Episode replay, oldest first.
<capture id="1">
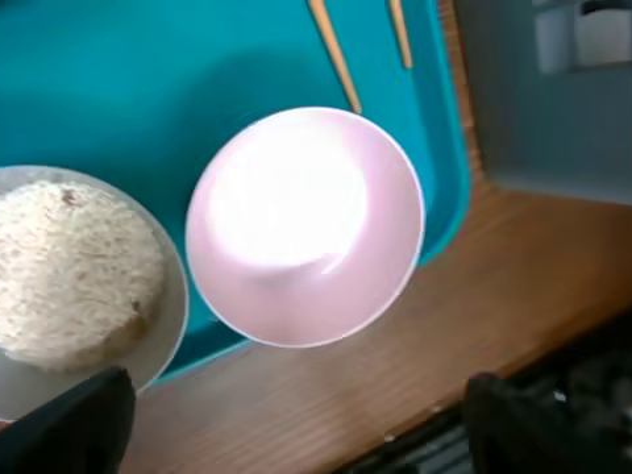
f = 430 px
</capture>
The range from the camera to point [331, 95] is 24 cm.
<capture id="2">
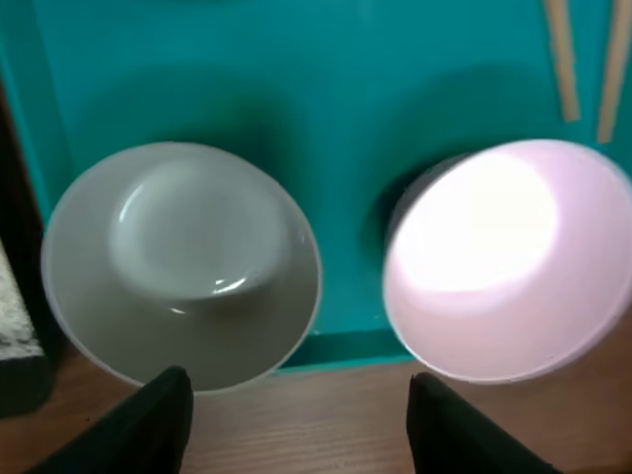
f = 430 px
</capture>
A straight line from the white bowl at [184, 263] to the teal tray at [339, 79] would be 13 cm long.
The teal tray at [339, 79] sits 21 cm from the camera.
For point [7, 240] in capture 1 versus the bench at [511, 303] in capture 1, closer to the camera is point [7, 240] in capture 1.
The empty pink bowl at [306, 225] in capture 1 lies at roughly 25 cm from the camera.
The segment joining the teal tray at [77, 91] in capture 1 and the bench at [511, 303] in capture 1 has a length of 31 cm.
